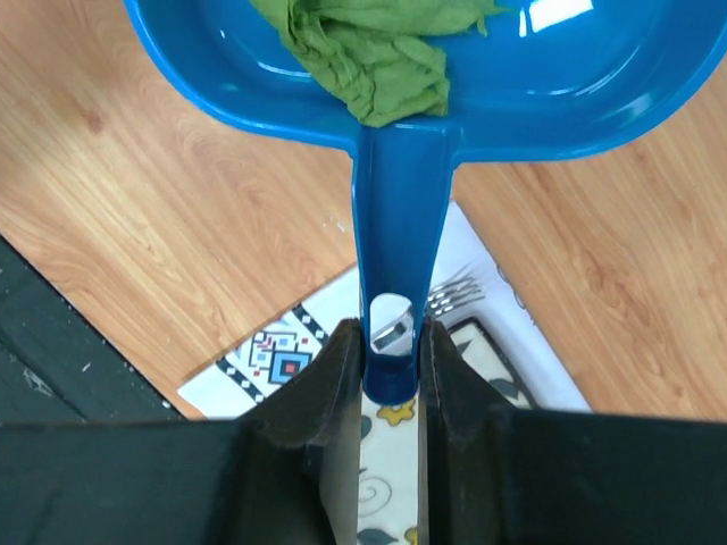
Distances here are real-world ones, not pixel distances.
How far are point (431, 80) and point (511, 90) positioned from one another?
0.019m

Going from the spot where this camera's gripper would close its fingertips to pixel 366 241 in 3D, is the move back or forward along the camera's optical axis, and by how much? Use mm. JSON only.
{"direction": "back", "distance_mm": 35}

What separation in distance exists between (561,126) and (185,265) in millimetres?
351

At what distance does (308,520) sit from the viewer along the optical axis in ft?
0.197

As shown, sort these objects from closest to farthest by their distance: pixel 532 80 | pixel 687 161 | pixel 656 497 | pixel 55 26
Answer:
pixel 656 497 → pixel 532 80 → pixel 55 26 → pixel 687 161

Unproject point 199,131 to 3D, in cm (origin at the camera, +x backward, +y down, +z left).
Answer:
(-37.3, -10.7, 12.3)

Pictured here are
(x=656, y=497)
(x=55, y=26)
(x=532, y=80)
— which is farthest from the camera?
(x=55, y=26)

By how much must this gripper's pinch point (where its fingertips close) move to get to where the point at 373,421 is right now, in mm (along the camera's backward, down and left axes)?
(-277, 113, -7)

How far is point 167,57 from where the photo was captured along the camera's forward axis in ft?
0.313

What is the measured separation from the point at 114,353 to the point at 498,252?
332 mm

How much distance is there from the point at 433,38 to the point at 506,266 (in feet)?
1.052

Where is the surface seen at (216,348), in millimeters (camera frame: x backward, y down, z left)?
(-419, 64, 124)

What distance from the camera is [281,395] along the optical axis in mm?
89

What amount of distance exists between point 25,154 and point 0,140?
0.063 ft

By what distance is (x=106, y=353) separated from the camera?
0.416 m

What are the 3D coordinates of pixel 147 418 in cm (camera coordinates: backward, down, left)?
(-43.2, 12.7, 18.7)

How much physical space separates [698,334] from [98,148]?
531mm

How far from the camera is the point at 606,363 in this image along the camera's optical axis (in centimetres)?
43.4

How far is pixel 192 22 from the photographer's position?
0.102 metres

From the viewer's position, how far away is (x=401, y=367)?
0.429 ft

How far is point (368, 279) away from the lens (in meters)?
0.120

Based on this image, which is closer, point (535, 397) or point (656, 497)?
point (656, 497)

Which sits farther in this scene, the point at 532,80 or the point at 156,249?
the point at 156,249

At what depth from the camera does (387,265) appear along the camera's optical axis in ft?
0.386

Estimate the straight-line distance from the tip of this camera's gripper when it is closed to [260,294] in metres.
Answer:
0.273

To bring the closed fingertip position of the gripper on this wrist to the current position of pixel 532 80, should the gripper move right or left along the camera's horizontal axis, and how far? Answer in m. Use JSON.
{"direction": "right", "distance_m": 0.036}

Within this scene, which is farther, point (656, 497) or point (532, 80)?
point (532, 80)
